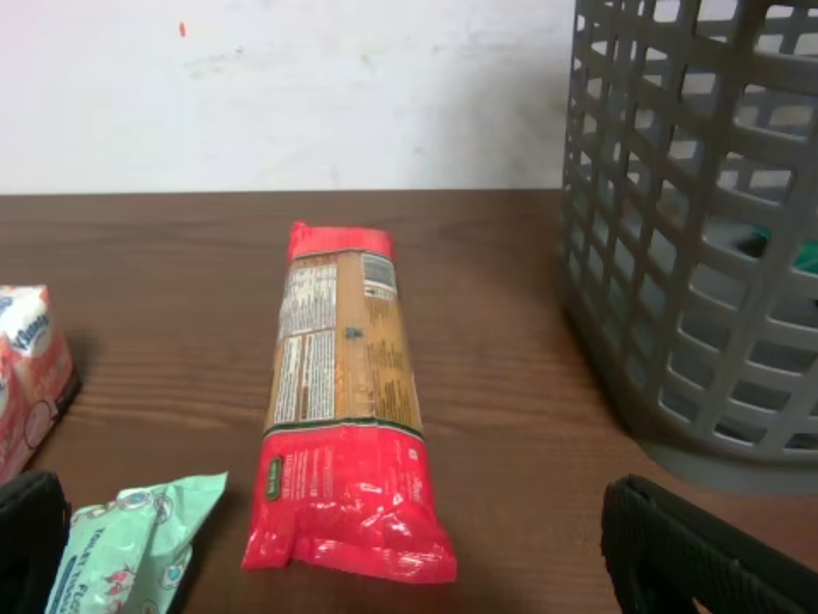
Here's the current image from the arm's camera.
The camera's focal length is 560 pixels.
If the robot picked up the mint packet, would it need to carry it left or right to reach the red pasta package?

Right

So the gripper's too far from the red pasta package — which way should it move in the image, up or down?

Down

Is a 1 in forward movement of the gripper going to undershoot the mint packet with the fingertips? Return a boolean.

True

